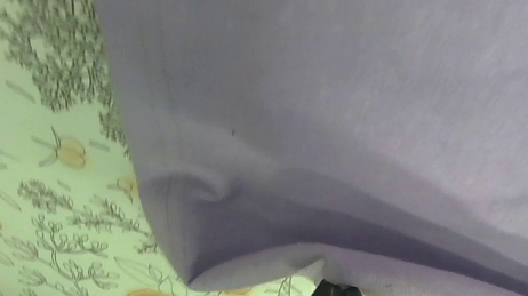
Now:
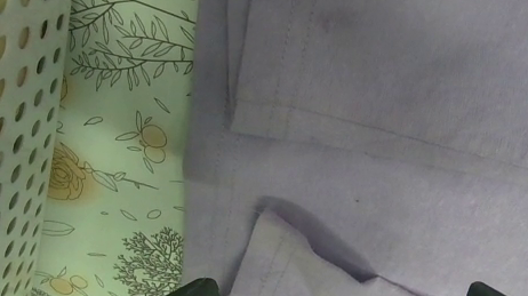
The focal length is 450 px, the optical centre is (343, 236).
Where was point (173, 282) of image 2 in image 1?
[90, 58]
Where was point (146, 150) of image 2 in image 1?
out of view
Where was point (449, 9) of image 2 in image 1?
out of view
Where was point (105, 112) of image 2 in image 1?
out of view
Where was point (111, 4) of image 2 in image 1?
out of view
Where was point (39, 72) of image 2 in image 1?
out of view
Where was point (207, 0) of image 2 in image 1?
out of view
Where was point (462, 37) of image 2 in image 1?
out of view
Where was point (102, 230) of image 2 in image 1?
out of view
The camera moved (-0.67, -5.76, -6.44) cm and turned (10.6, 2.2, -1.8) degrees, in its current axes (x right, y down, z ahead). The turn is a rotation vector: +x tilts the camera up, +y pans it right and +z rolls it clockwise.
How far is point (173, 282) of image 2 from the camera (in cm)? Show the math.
Match in image 1: (90, 58)
Lens distortion: small
Without the rotation = (90, 58) rotated by (-10.6, -2.2, 1.8) degrees = (86, 138)
Disparity in y = 138 - 282 = -144 px
Pixels from centre = 138 - 236 = -98 px
Depth = (focal length × move down - pixels from centre × move ahead) / disparity = (450 × (-5.76) - (-98) × (-6.44)) / (-144) = (-2592 - 631.12) / (-144) = -3223.12 / (-144) = 22.4 cm
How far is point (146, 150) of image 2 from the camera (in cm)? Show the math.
Match in image 1: out of view, so can't triangulate
Depth ≈ 18.2 cm
